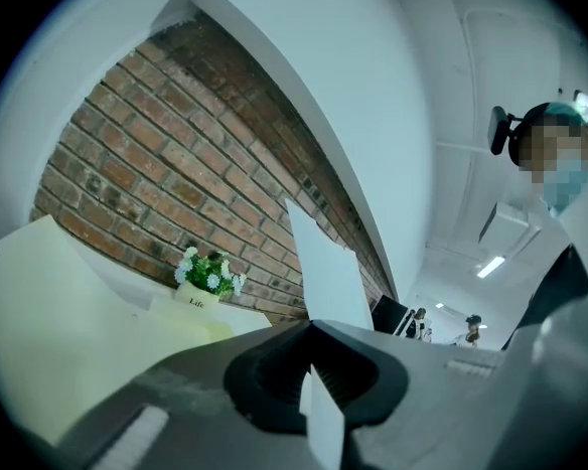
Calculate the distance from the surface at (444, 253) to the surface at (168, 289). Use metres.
4.179 metres.
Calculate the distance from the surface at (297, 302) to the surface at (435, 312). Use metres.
5.045 metres.
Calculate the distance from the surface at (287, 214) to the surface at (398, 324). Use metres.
1.629 metres.
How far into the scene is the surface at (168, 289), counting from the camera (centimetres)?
36.6 centimetres.
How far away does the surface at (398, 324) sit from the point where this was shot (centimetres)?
122.5 centimetres.
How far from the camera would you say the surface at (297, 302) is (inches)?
29.8 inches.
